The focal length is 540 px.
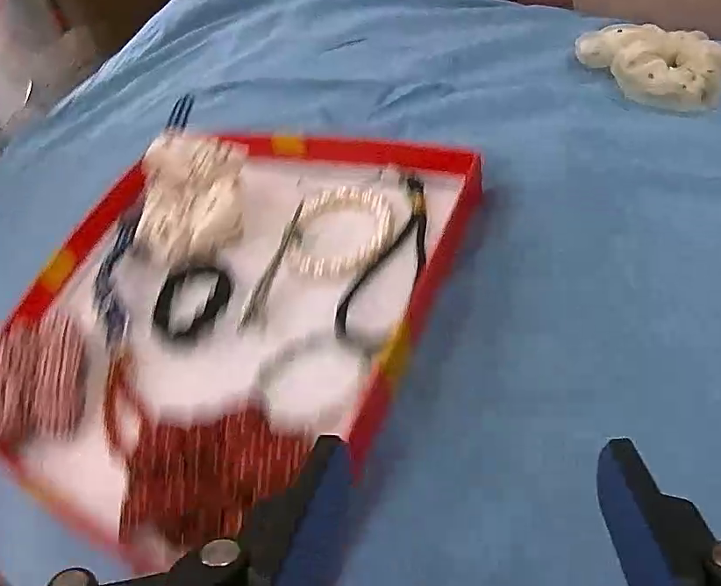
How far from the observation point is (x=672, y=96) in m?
0.324

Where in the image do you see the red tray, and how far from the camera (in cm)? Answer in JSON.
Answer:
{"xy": [456, 227], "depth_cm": 28.1}

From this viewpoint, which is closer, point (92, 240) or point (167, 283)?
point (167, 283)

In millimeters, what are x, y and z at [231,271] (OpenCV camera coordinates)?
(-77, -13, 310)

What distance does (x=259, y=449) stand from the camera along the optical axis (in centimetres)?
19.7

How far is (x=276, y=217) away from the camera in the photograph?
33.5cm

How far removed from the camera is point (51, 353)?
0.877 feet

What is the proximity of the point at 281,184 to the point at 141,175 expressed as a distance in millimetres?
129

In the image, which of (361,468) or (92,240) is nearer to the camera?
(361,468)

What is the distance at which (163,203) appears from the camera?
32.4 centimetres

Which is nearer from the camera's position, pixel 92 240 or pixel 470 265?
pixel 470 265

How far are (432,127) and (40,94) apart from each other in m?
0.968

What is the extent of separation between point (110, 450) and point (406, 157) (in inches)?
9.46

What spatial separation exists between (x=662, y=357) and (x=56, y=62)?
3.903ft

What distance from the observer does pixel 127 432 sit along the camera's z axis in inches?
9.98

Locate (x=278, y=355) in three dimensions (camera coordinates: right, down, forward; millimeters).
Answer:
(-41, 30, 263)

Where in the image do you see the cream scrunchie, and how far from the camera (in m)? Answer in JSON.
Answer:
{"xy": [658, 61], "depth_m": 0.327}

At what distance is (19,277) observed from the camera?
39.3 cm

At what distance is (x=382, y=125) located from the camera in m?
0.387
